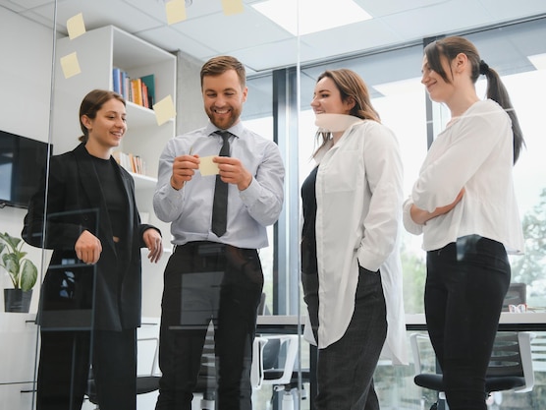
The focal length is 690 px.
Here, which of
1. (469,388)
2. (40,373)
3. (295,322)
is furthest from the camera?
(40,373)

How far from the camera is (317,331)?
2.20 meters

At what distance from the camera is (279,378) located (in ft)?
7.93

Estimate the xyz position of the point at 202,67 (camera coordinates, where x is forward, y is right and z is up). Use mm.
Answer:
(2619, -267, 523)

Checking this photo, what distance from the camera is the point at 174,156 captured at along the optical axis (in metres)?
2.60

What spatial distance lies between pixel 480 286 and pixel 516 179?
1.16 ft

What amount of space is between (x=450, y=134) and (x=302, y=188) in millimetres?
597

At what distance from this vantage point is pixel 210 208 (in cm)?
243

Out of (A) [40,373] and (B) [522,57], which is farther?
(A) [40,373]

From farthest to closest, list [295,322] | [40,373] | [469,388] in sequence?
[40,373], [295,322], [469,388]

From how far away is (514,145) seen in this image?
205 centimetres

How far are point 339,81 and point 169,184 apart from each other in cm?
73

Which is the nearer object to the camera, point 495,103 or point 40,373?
point 495,103

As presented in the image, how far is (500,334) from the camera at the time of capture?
6.38 feet

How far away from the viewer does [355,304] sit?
6.71 ft

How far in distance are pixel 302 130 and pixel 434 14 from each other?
0.60m

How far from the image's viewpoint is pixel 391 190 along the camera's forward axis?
81.7 inches

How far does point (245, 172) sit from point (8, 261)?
1290 millimetres

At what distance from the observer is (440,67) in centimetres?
217

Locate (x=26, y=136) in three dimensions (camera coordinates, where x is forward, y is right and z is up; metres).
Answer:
(3.12, -1.12, 0.31)

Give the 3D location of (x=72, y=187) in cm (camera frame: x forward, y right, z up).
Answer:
(291, -85, 7)

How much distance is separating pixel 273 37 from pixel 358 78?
0.48m

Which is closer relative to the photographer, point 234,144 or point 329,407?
point 329,407
